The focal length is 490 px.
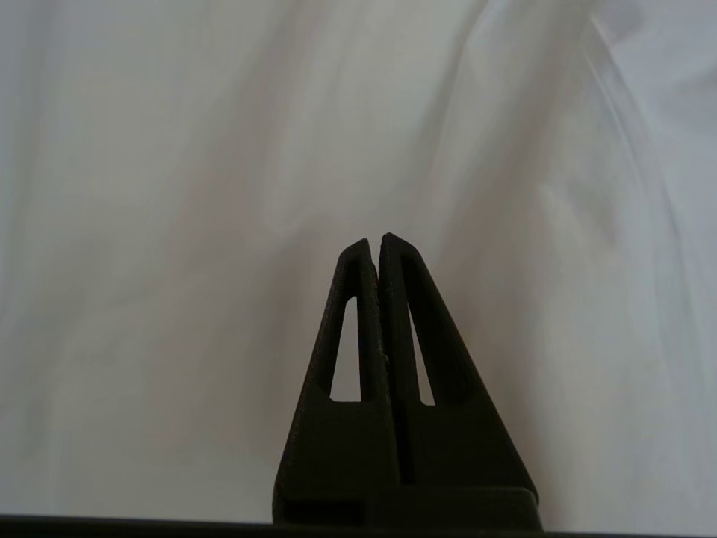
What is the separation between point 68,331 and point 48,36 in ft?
0.309

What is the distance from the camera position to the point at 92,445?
15.5 cm

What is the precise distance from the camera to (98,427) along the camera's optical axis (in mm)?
155

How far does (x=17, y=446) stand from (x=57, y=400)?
0.93 inches

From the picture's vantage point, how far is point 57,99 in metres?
0.148

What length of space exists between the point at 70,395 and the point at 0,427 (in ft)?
0.105

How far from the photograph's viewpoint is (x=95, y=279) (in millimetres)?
151

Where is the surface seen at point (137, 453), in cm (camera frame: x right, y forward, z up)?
(-7.3, 15.5, -6.1)

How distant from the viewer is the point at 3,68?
0.488 ft

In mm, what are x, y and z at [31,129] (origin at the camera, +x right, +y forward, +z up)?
(-103, 148, 44)

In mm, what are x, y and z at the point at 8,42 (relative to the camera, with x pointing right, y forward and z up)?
(-112, 149, 72)

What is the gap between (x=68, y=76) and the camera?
14.8 cm

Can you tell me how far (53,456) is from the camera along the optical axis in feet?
0.513

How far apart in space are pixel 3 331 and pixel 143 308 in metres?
0.046

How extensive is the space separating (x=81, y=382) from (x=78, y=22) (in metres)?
0.115

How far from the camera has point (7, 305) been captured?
151 mm

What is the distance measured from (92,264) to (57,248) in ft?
0.040

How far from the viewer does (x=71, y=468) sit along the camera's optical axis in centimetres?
15.5
